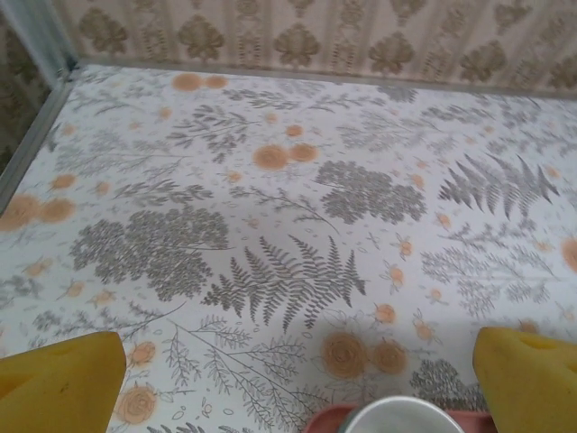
depth at the spot at x=134, y=207 (inches): 14.9
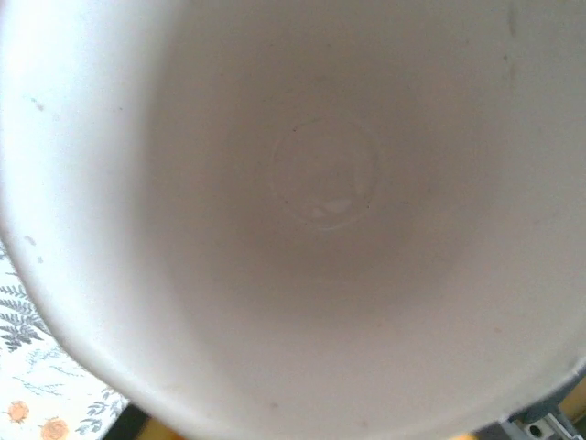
depth at the spot at x=78, y=417 (inches): 14.5
